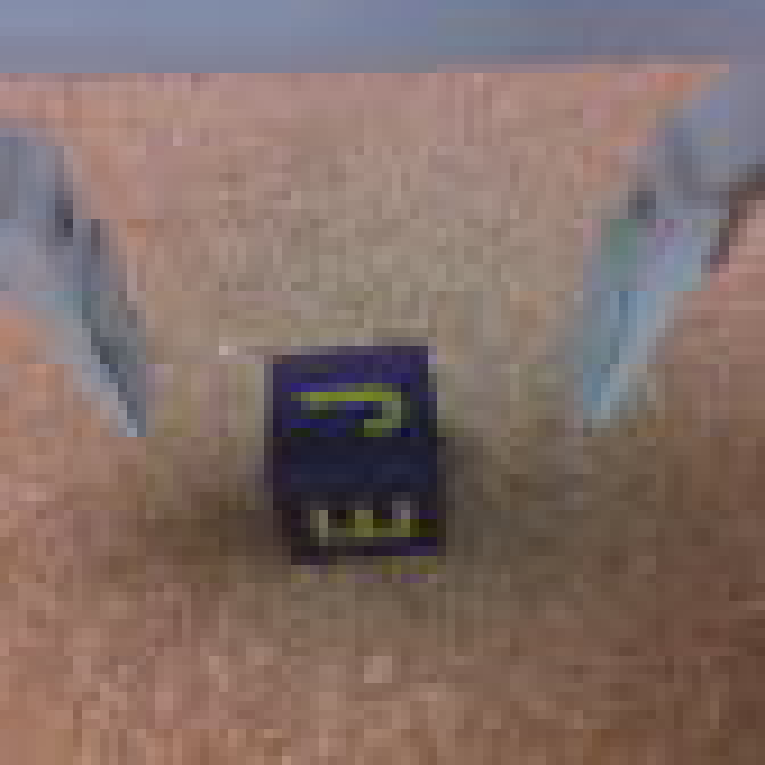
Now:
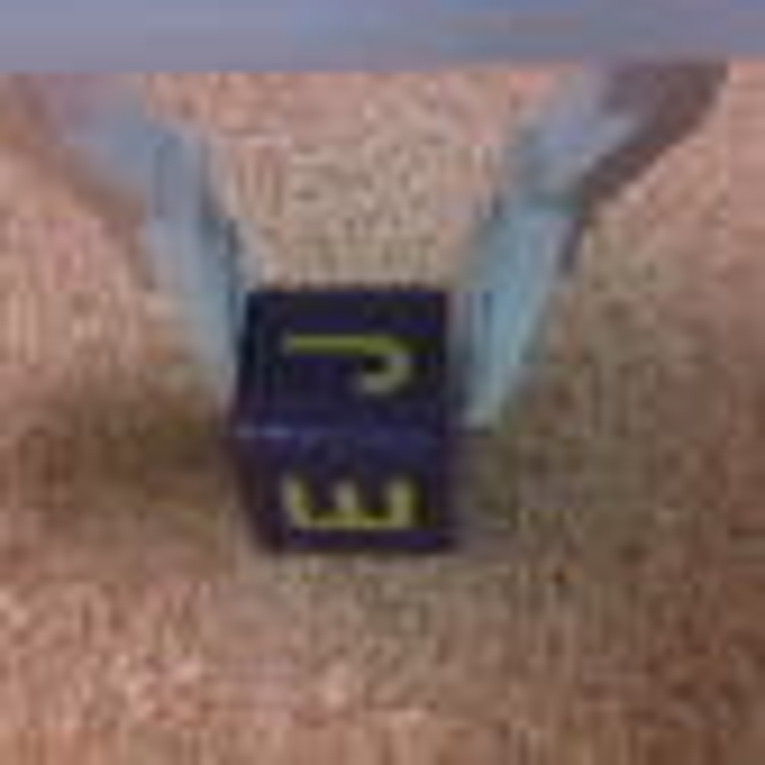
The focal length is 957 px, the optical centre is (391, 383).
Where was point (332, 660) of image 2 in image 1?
[373, 647]
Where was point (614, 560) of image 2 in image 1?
[599, 566]
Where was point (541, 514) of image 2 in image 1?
[541, 529]
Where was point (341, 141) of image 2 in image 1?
[368, 203]
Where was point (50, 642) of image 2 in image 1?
[150, 634]
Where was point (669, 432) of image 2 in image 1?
[645, 460]
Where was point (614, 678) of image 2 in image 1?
[598, 660]
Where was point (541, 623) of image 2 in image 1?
[539, 616]
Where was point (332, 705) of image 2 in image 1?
[376, 682]
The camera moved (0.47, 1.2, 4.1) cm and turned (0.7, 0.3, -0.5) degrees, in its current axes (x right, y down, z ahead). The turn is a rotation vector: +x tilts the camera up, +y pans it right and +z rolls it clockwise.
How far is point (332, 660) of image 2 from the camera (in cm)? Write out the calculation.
In image 1: (373, 647)
Lens distortion: small
Without the rotation = (373, 647) rotated by (-0.7, -0.3, 0.5) degrees = (366, 659)
Shift in x = 366 − 332 = 34 px
Pixels from centre = 366 − 391 = -25 px
Depth = (focal length × move right − pixels from centre × move ahead) / shift = (957 × 0.47 − (-25) × 4.1) / 34 = (449.79 − (-102.5)) / 34 = 552.29 / 34 = 16.2 cm
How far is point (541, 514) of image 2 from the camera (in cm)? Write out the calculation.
In image 1: (541, 529)
Lens distortion: small
Without the rotation = (541, 529) rotated by (-0.7, -0.3, 0.5) degrees = (535, 542)
Shift in y = 542 − 514 = 28 px
Pixels from centre = 542 − 383 = 159 px
Depth = (focal length × move down − pixels from centre × move ahead) / shift = (957 × 1.2 − 159 × 4.1) / 28 = (1148.4 − 651.9) / 28 = 496.5 / 28 = 17.7 cm
